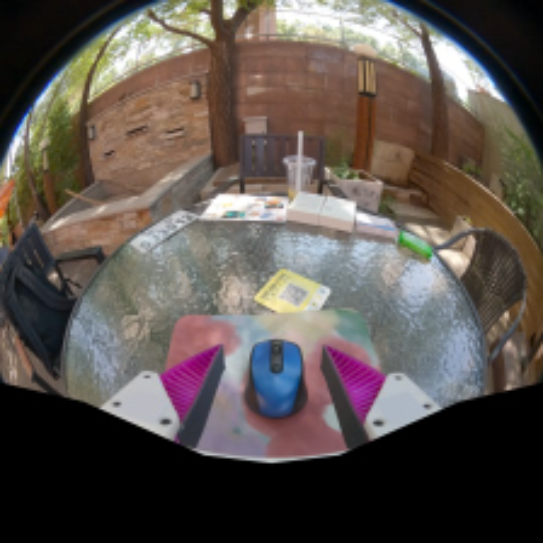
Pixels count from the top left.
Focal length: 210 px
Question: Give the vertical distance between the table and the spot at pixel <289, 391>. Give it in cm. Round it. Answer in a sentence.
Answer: Its height is 4 cm.

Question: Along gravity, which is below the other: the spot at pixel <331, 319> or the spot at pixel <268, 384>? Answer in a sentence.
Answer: It's the spot at pixel <331, 319>.

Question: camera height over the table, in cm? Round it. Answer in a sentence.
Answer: It's 23 cm up.

